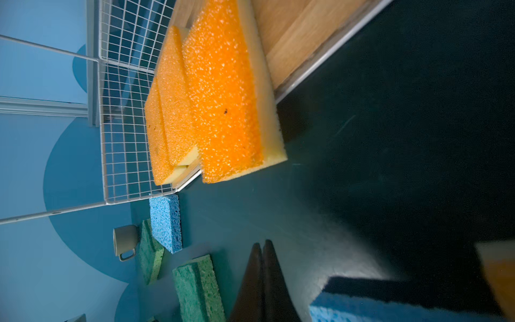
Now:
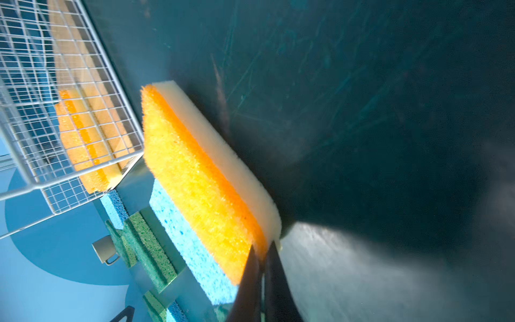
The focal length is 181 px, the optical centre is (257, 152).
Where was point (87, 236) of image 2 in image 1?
[111, 212]
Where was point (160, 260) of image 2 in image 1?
out of view
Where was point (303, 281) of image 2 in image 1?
out of view
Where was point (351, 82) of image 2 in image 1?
out of view
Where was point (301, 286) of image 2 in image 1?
out of view
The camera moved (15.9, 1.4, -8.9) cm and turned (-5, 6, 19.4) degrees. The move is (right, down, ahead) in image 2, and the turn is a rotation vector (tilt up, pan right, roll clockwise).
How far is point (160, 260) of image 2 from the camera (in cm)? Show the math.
In image 1: out of view, so can't triangulate
Depth ≈ 27.8 cm
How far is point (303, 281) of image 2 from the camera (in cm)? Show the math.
In image 1: out of view, so can't triangulate
Depth ≈ 11.1 cm
